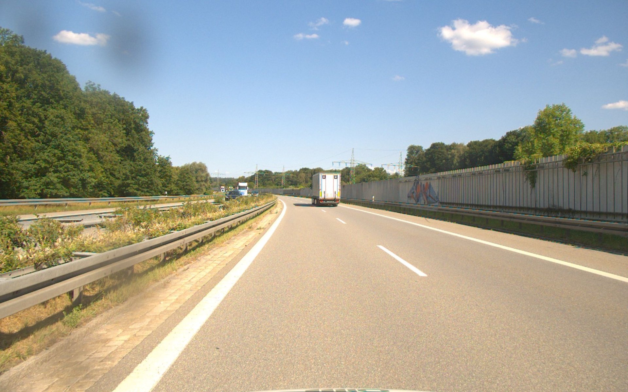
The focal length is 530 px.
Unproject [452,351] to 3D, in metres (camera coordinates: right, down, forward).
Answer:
(1.30, 1.47, 5.15)

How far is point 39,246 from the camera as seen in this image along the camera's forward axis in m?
6.19

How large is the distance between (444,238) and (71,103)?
74.5 m

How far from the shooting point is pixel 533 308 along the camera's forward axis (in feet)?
23.3

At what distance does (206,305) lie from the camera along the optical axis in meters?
7.17

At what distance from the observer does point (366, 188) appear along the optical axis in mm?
79995

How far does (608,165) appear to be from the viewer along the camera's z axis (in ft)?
62.0

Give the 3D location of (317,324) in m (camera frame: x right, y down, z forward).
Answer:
(-0.01, 1.47, 6.15)

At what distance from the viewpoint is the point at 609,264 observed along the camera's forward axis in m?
11.5

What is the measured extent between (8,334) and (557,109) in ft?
97.8

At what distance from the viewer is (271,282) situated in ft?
30.0

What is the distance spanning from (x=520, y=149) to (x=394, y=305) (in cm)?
2490

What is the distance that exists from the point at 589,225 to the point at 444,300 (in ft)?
36.1

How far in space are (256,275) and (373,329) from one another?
424 centimetres

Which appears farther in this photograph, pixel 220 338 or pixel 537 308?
pixel 537 308

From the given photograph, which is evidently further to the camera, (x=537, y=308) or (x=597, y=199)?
(x=597, y=199)

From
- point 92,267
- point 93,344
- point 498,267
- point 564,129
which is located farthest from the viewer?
point 564,129

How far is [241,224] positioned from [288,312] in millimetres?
15503

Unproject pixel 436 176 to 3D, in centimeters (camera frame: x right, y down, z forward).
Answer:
(944, -123, 4254)

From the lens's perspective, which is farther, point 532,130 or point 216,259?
point 532,130

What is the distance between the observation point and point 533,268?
10841mm

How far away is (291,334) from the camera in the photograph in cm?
575

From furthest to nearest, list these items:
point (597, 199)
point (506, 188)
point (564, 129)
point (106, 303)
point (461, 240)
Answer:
point (564, 129) → point (506, 188) → point (597, 199) → point (461, 240) → point (106, 303)
